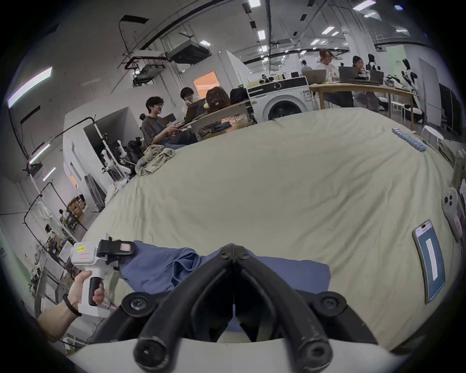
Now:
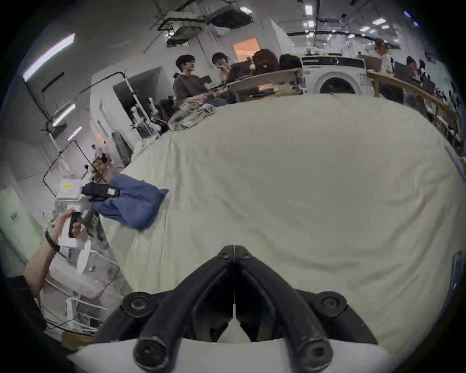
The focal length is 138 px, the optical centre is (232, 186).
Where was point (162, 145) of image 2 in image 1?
[131, 191]
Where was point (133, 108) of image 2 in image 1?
[103, 152]
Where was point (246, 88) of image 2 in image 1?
[205, 125]
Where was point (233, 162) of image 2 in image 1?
[180, 202]
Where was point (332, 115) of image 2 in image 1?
[265, 143]
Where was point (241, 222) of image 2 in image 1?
[182, 245]
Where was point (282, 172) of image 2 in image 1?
[212, 204]
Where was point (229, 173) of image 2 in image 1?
[178, 211]
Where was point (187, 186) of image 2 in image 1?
[149, 225]
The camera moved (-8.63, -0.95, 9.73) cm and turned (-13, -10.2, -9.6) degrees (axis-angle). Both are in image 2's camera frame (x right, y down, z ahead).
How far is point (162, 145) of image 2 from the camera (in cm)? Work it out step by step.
Match in image 1: (131, 191)
Lens distortion: too large to triangulate
Depth by eye ≈ 71.7 cm
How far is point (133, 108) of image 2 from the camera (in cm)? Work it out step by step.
Match in image 1: (103, 152)
Lens distortion: too large to triangulate
Depth by eye ≈ 209.6 cm
